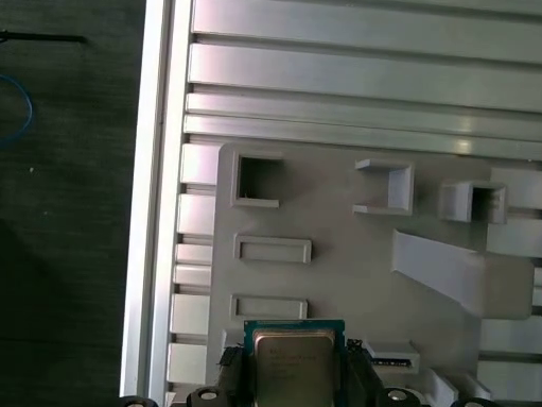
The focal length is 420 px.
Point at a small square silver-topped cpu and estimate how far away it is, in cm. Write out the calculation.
Location: (296, 369)
Edges: (255, 372), (337, 372)
Span in pixels = 337 - 255 = 82 px
Real span ≈ 3.0 cm
Depth = focal length * real span / span in pixels = 420 * 3.0 / 82 = 15.4 cm
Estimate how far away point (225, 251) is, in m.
0.325
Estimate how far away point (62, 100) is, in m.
1.164
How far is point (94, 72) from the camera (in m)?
1.165
